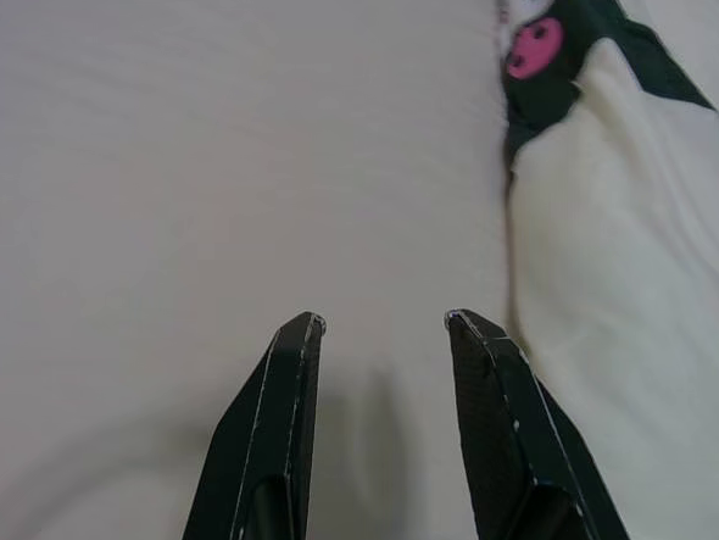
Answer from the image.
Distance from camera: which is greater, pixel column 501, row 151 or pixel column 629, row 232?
Farther: pixel column 501, row 151
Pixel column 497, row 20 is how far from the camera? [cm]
Maybe 40.2 centimeters.
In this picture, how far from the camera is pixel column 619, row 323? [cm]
19.7 centimeters or so.
